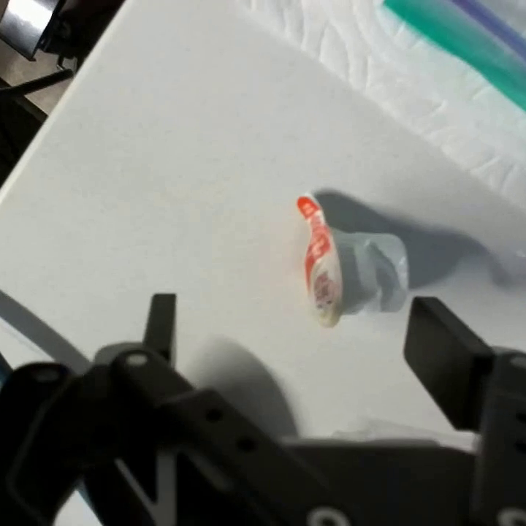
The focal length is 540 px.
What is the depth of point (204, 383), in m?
0.221
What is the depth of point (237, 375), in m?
0.219
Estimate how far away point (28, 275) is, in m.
0.213
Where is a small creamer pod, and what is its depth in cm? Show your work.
Location: (364, 274)
Endpoints: (305, 261), (406, 250)
Size in pixels = √((406 - 305)² + (261 - 250)²) = 102 px
Real size ≈ 3.4 cm
Depth = focal length × real size / size in pixels = 540 × 3.4 / 102 = 18.0 cm
